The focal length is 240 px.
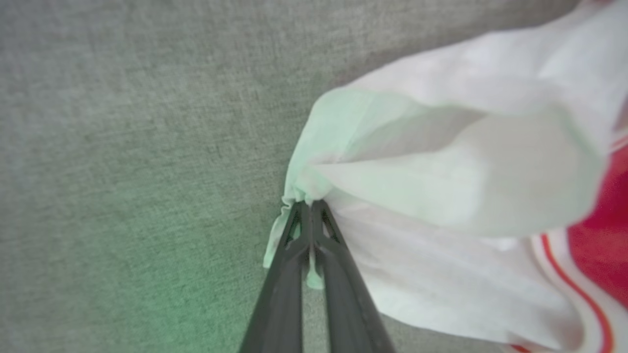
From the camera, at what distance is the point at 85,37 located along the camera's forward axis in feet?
0.20

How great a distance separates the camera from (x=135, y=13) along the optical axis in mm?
61

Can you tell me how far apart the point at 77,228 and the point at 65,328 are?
0.04 meters

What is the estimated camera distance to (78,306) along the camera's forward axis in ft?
0.26

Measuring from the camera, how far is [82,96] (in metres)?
0.06

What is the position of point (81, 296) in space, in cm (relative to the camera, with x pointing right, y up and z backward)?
(-8.1, -4.4, -7.9)

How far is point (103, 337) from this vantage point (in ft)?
0.27

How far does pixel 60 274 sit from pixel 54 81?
0.06m

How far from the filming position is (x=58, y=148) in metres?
0.07

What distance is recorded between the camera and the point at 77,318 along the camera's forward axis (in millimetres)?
81

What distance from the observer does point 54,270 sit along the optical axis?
75mm

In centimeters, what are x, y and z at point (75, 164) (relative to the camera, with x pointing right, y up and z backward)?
(-7.1, 0.1, -6.9)

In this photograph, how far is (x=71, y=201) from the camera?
7.1 centimetres

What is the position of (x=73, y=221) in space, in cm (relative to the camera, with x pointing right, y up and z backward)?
(-7.6, -1.7, -7.2)
